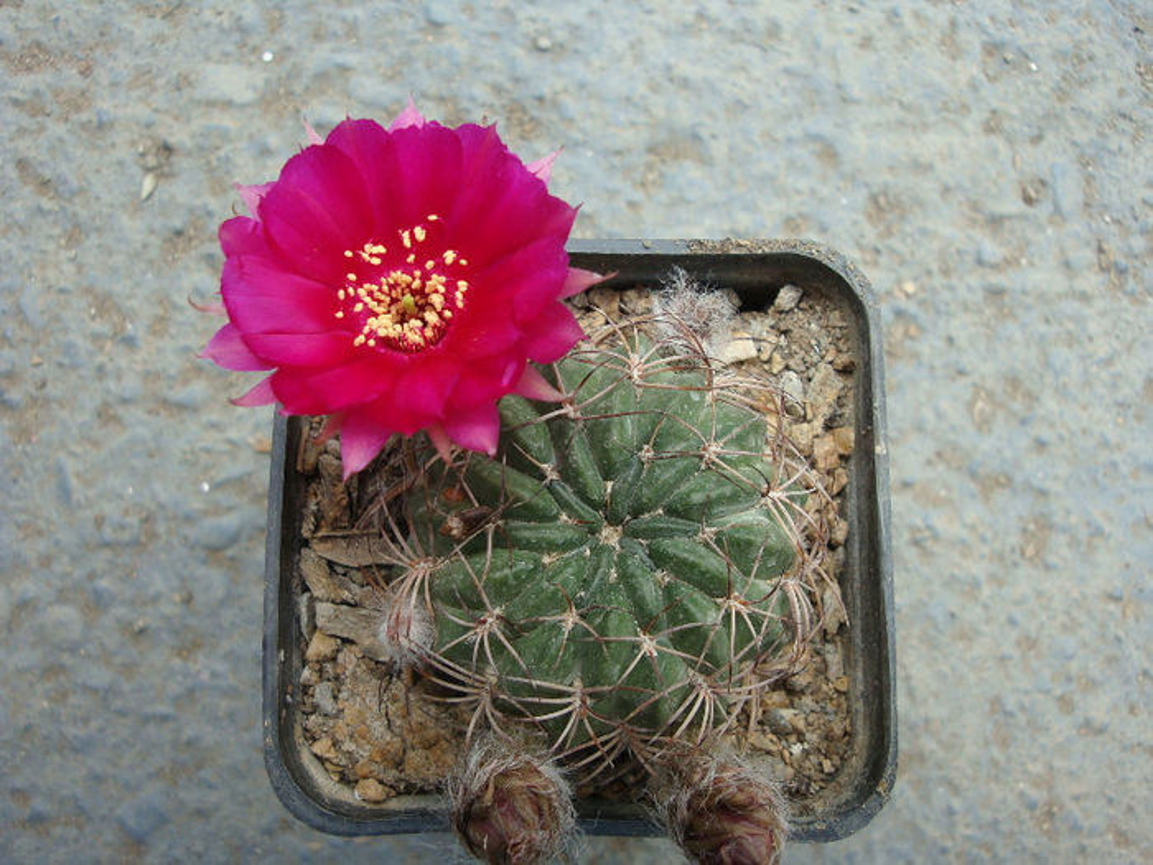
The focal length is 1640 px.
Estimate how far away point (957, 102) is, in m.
0.286
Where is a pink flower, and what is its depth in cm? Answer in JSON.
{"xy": [399, 282], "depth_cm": 17.6}
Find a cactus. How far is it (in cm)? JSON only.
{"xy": [613, 556], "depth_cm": 18.1}
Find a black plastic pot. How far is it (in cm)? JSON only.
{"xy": [857, 577], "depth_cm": 21.5}
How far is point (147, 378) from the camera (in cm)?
26.7
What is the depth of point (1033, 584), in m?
0.268
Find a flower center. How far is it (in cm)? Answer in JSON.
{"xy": [402, 290], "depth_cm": 17.6}
